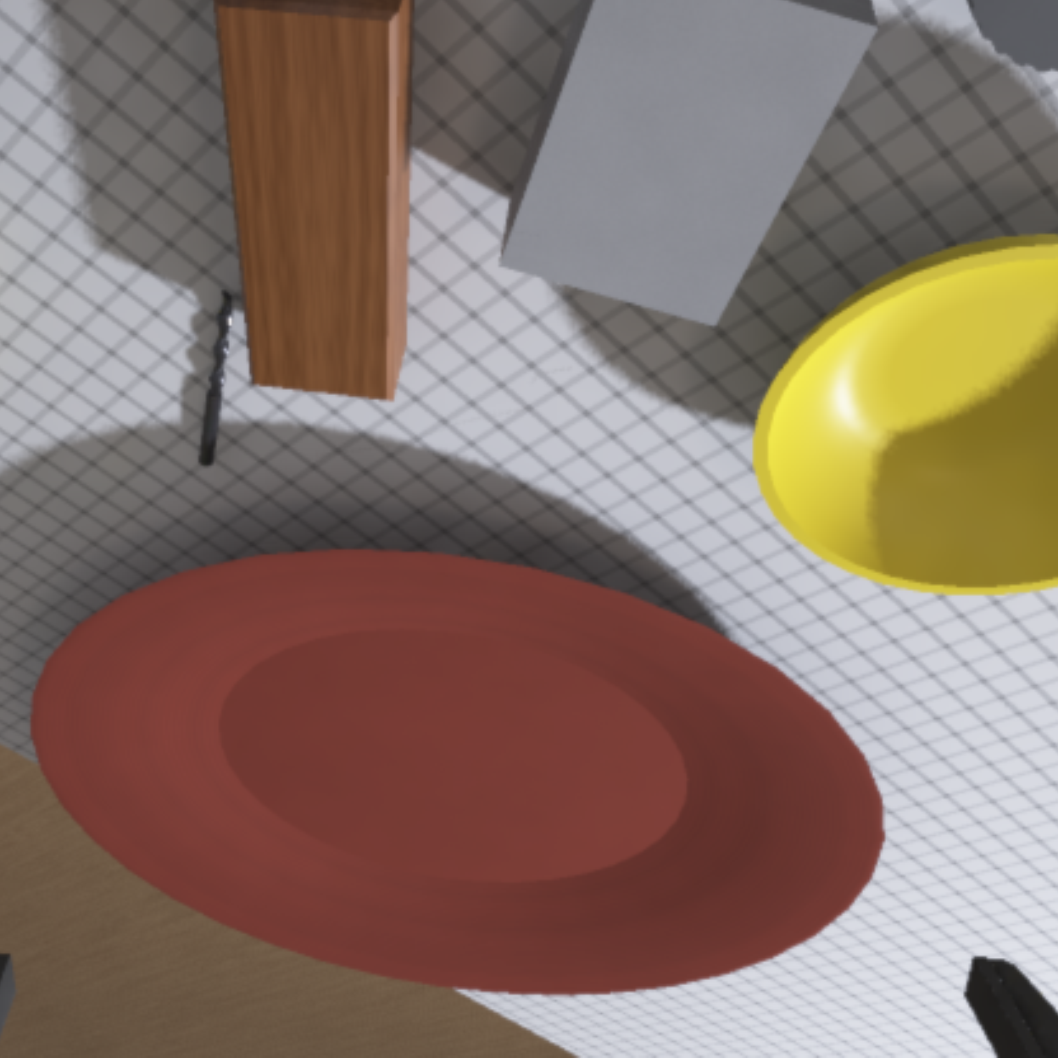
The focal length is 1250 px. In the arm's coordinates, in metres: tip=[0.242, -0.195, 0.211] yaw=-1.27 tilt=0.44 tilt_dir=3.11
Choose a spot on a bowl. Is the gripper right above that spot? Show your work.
Bowl: at (1003, 418)
Where the gripper would land: (574, 168)
Error right in the image ≈ 0.098 m
Error up in the image ≈ -0.064 m
Image right, in the arm's axes = (cos(yaw), sin(yaw)) = (cos(-1.27), sin(-1.27)) = (0.296, -0.955)
Image up, in the arm's axes = (-sin(yaw), cos(yaw)) = (0.955, 0.296)
Move = error right · image right + error up · image up = 0.098 · (0.296, -0.955) + (-0.064) · (0.955, 0.296) = (-0.032, -0.113) m
Goal = tip + move = (0.242, -0.195) + (-0.032, -0.113) = (0.210, -0.308) m
Distance to move = √((-0.032)² + (-0.113)²) = 0.117 m
Lined up (within 0.02 m)? 0.117 ≥ 0.02, so no
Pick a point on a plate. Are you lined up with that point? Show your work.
Plate: at (456, 771)
Where the gripper would land: (574, 168)
Error right in the image ≈ -0.013 m
Error up in the image ≈ -0.243 m
Image right, in the arm's axes = (cos(yaw), sin(yaw)) = (cos(-1.27), sin(-1.27)) = (0.296, -0.955)
Image up, in the arm's axes = (-sin(yaw), cos(yaw)) = (0.955, 0.296)
Move = error right · image right + error up · image up = -0.013 · (0.296, -0.955) + (-0.243) · (0.955, 0.296) = (-0.236, -0.060) m
Goal = tip + move = (0.242, -0.195) + (-0.236, -0.060) = (0.006, -0.255) m
Distance to move = √((-0.236)² + (-0.060)²) = 0.244 m
Lined up (within 0.02 m)? 0.244 ≥ 0.02, so no
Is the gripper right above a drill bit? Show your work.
Drill bit: at (217, 382)
Where the gripper would land: (574, 168)
Error right in the image ≈ -0.077 m
Error up in the image ≈ -0.081 m
Image right, in the arm's axes = (cos(yaw), sin(yaw)) = (cos(-1.27), sin(-1.27)) = (0.296, -0.955)
Image up, in the arm's axes = (-sin(yaw), cos(yaw)) = (0.955, 0.296)
Move = error right · image right + error up · image up = -0.077 · (0.296, -0.955) + (-0.081) · (0.955, 0.296) = (-0.100, 0.050) m
Goal = tip + move = (0.242, -0.195) + (-0.100, 0.050) = (0.142, -0.145) m
Distance to move = √((-0.100)² + 0.050²) = 0.112 m
Lined up (within 0.02 m)? 0.112 ≥ 0.02, so no
